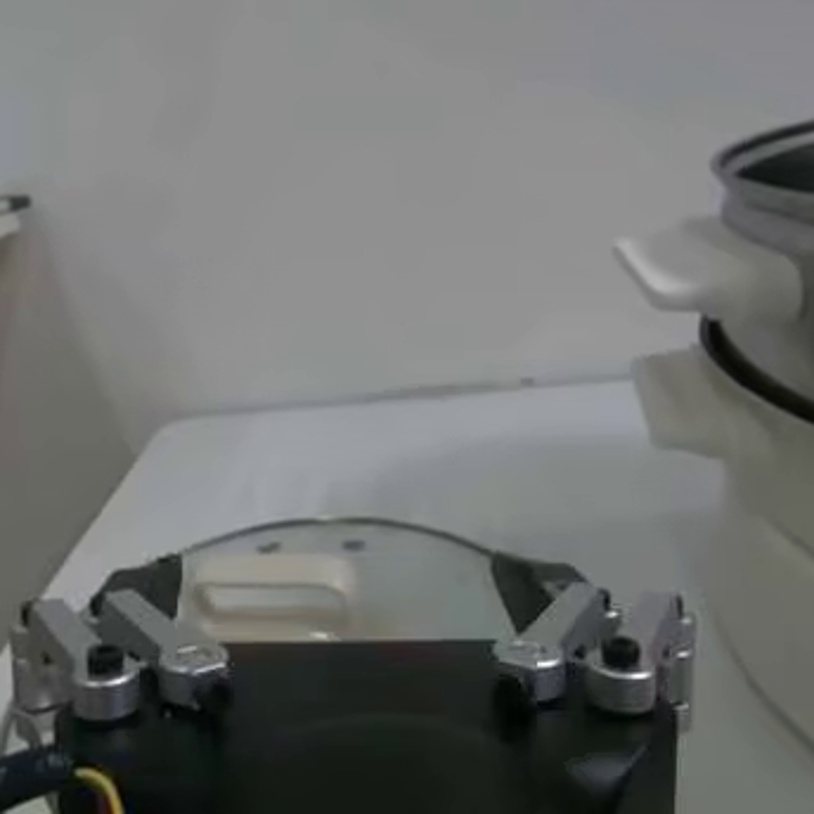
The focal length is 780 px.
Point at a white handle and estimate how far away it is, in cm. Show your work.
Position in the image: (699, 268)
Endpoints: (628, 269), (798, 269)
Size in the image = 798 - 628 = 170 px
Real size ~ 5.6 cm
Distance from the camera = focal length * real size / size in the image = 780 * 5.6 / 170 = 25.7 cm
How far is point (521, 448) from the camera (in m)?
0.573
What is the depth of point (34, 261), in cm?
71.3
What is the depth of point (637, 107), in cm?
57.9
